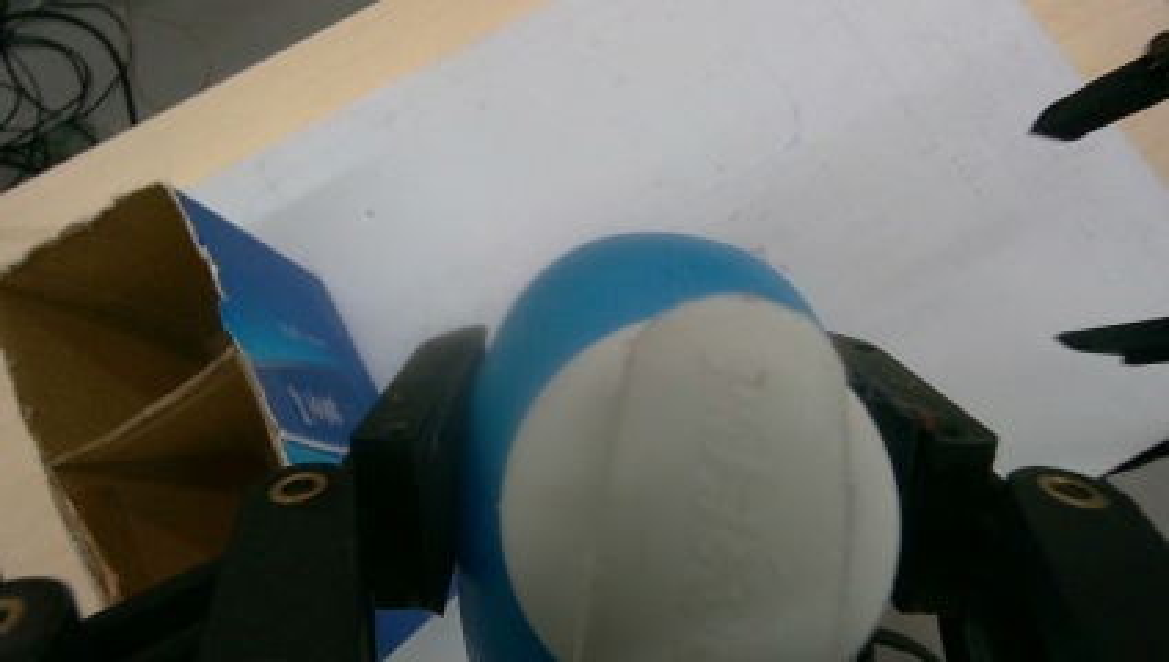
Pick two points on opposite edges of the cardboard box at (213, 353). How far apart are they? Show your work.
Real size ≈ 17.8 cm
Opposite edges: (38, 442), (326, 297)
Apparent size = √((326 − 38)² + (442 − 297)²) = 322 px
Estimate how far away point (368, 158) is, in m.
0.463
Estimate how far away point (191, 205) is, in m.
0.298
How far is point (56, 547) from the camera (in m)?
0.439
